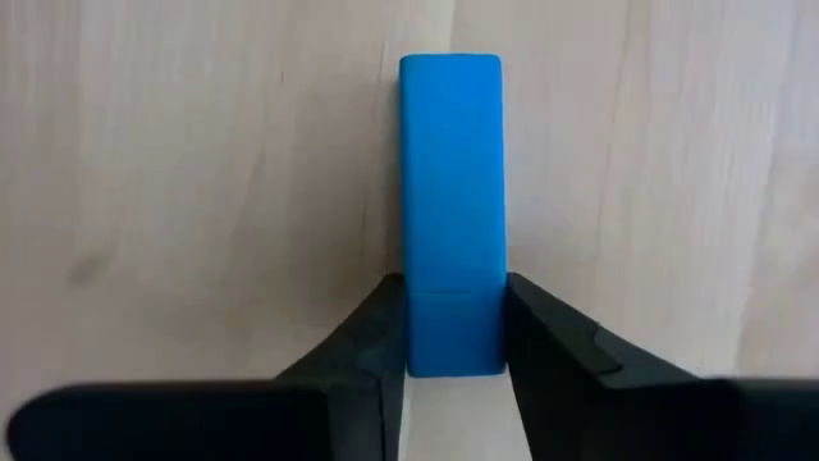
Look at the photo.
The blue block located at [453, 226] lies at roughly 9.2 cm from the camera.
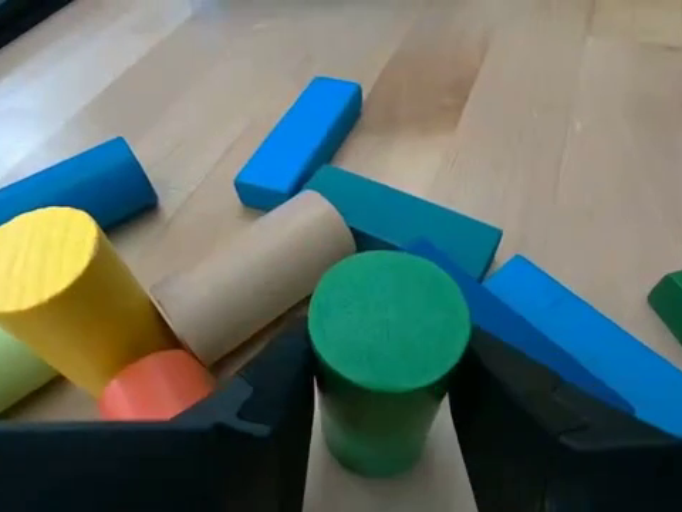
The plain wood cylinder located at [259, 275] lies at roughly 13.5 cm from the camera.
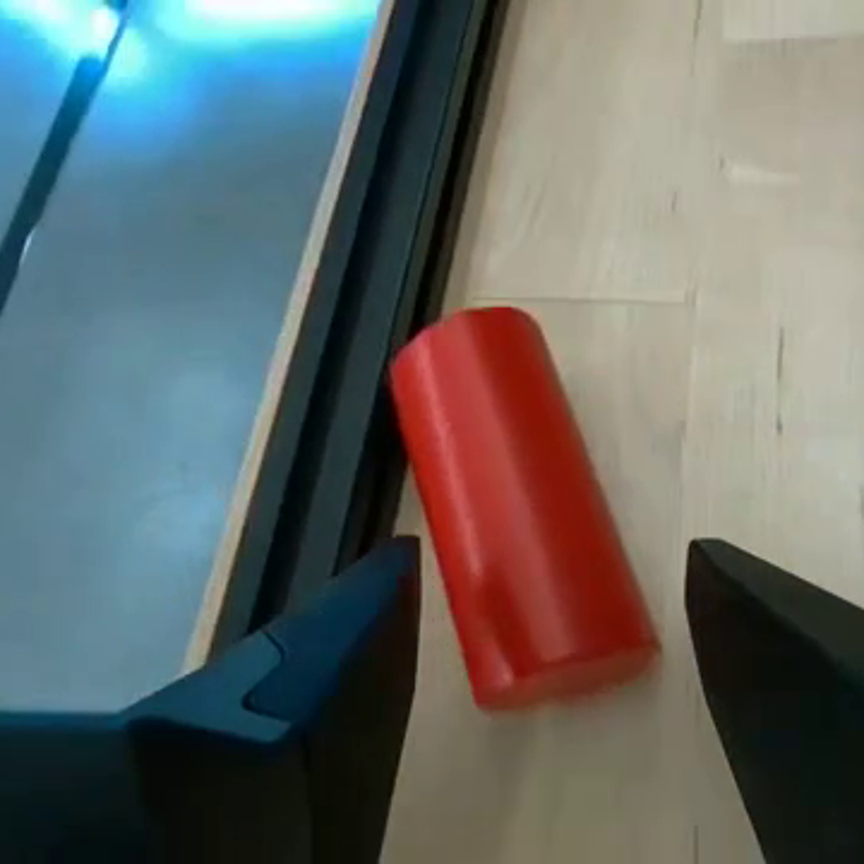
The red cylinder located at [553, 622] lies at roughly 11.1 cm from the camera.
